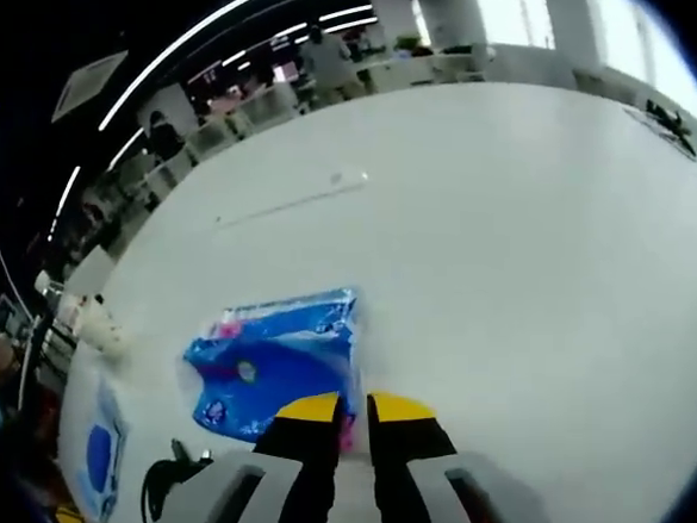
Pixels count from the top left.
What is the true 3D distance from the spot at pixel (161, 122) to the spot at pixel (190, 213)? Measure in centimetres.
294.7
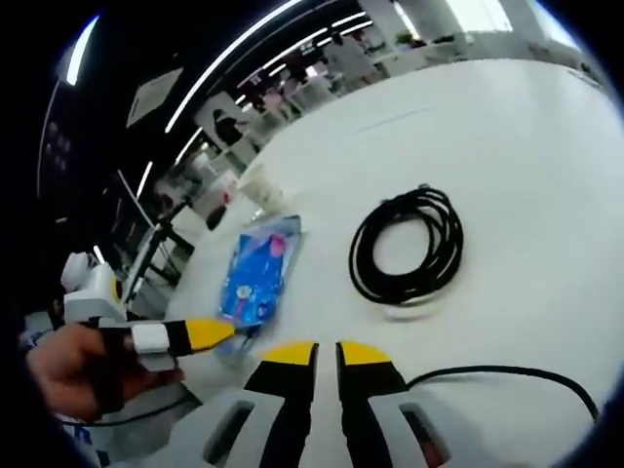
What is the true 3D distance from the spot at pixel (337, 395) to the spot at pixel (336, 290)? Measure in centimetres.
10.1
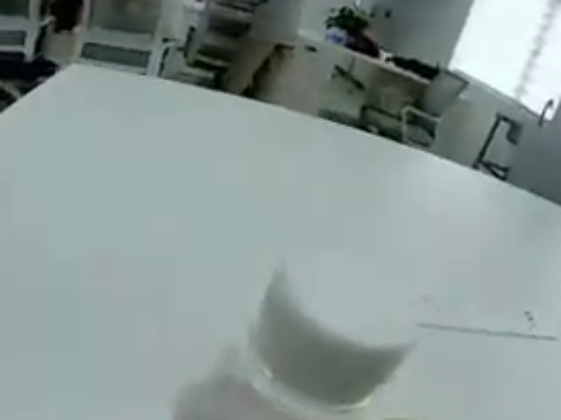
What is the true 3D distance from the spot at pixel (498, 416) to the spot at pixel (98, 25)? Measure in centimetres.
233.5
